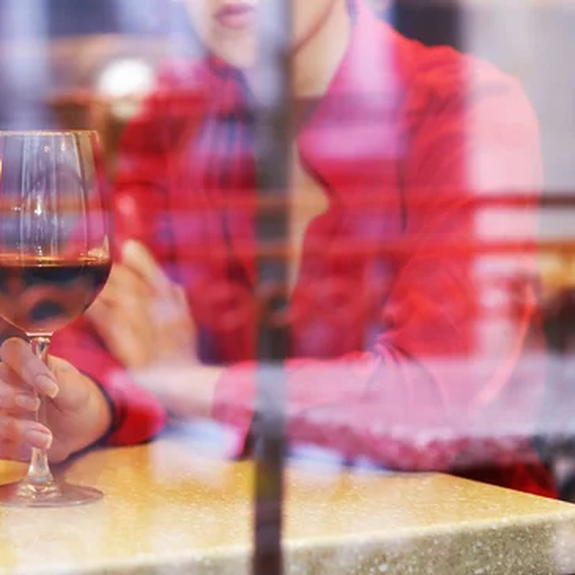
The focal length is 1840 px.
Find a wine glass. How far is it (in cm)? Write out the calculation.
Pixel: (40, 257)
Edges: (37, 131), (40, 506)
Size in pixels = √((40 - 37)² + (506 - 131)²) = 375 px
Real size ≈ 21.0 cm
Depth = focal length × real size / size in pixels = 1840 × 21.0 / 375 = 103.0 cm
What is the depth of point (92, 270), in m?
1.033
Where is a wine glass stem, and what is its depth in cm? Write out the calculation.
Pixel: (40, 454)
Edges: (40, 334), (40, 484)
Size in pixels = 484 - 334 = 150 px
Real size ≈ 8.7 cm
Depth = focal length × real size / size in pixels = 1840 × 8.7 / 150 = 106.7 cm
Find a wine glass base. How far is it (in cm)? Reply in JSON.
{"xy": [38, 495], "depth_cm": 105.1}
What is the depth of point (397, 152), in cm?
145.8
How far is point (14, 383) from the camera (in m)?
1.083
